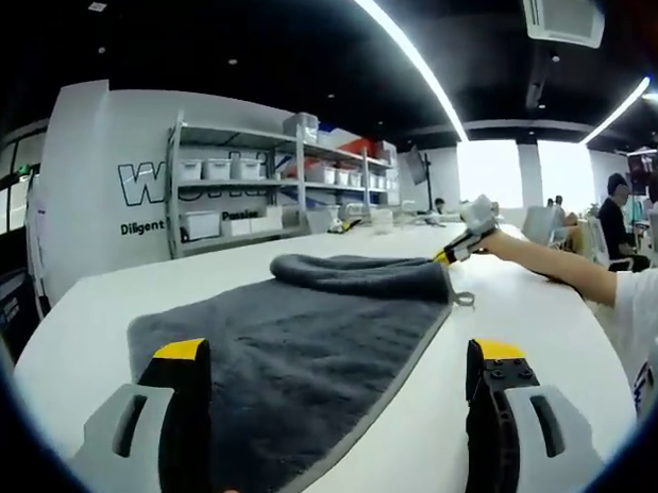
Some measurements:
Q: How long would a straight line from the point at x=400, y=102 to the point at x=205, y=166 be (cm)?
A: Around 342.7 centimetres, point to point.
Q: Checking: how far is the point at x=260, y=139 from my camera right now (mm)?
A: Approximately 2442 millimetres.
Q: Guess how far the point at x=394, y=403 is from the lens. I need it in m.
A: Its depth is about 0.137 metres.
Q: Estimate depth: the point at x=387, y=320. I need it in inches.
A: 9.6 inches from the camera.
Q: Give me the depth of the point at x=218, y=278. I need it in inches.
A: It's 19.8 inches away.
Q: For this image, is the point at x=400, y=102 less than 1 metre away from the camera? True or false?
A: False
